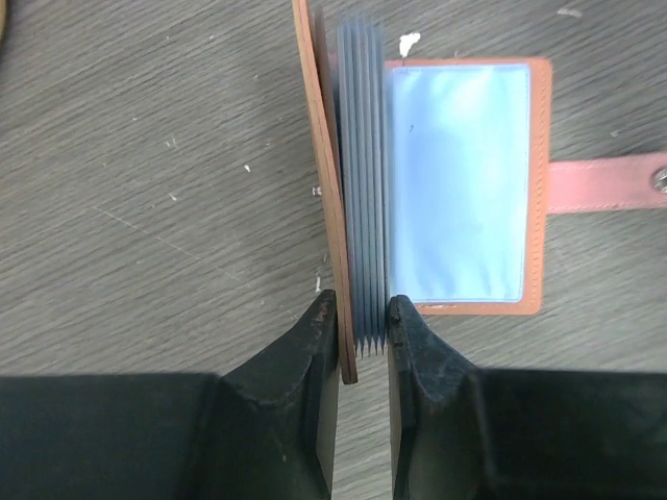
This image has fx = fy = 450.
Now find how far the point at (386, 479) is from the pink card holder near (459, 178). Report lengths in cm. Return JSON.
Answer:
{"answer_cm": 14.2}
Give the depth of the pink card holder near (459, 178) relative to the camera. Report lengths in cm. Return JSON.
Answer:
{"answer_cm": 18.1}
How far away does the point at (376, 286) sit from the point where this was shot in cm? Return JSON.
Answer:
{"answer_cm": 12.7}
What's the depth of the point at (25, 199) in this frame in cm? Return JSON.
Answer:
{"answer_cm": 20.3}
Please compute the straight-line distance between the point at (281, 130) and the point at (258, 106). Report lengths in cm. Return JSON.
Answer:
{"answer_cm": 1.3}
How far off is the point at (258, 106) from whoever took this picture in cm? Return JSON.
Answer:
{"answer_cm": 18.8}
